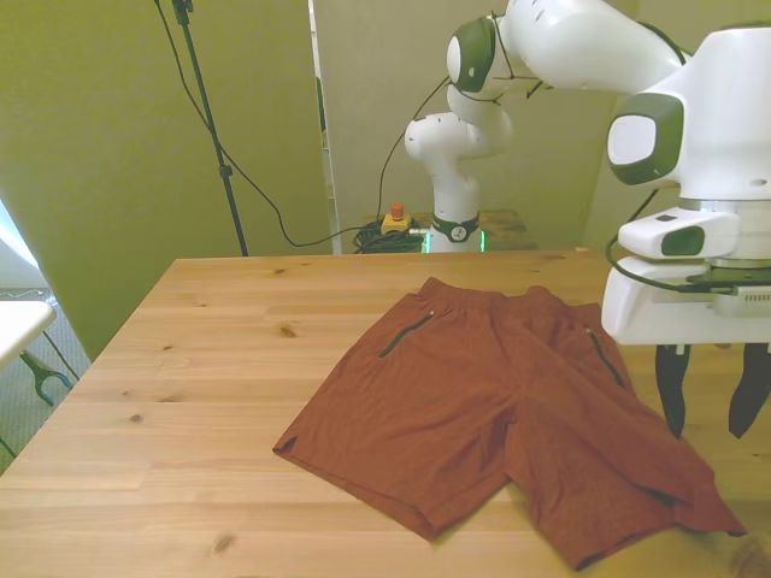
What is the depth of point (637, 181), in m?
0.461
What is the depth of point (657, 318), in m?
0.410
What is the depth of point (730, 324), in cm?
40.5
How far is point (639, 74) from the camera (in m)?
0.571
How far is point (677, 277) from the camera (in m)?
0.403
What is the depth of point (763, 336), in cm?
40.7
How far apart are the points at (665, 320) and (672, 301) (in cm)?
1.8
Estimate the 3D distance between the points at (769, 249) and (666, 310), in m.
0.083
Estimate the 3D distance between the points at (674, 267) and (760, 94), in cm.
13.6
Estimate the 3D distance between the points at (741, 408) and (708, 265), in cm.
14.7
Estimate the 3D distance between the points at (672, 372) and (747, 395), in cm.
7.0
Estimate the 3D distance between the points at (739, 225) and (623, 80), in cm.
30.1
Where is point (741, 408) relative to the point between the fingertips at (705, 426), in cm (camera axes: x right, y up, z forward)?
2.4, 2.0, -1.3
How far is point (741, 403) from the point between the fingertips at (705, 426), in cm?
3.7
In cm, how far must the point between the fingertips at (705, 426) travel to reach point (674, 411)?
4.3
